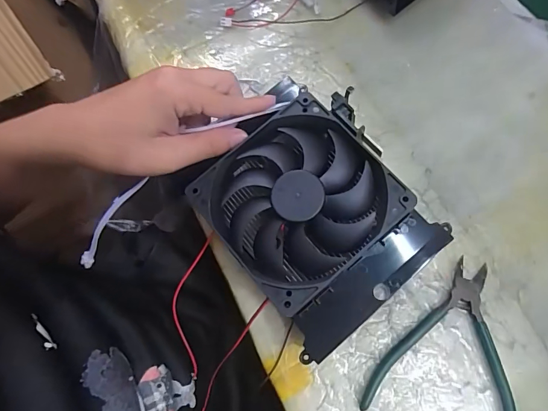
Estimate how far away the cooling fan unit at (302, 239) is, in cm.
27.5
